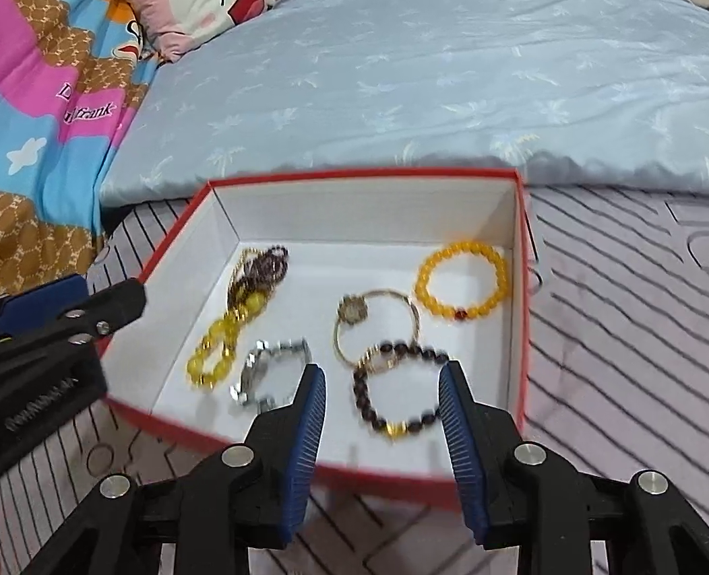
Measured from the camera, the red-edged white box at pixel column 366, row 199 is 28 cm away.
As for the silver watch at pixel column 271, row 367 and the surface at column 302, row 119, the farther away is the surface at column 302, row 119.
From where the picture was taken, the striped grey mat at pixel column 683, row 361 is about 19 cm away.
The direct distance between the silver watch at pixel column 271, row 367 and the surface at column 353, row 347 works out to 5 cm.
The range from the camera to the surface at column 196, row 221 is 29 cm.
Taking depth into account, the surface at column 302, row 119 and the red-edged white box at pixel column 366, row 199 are 17 cm apart.
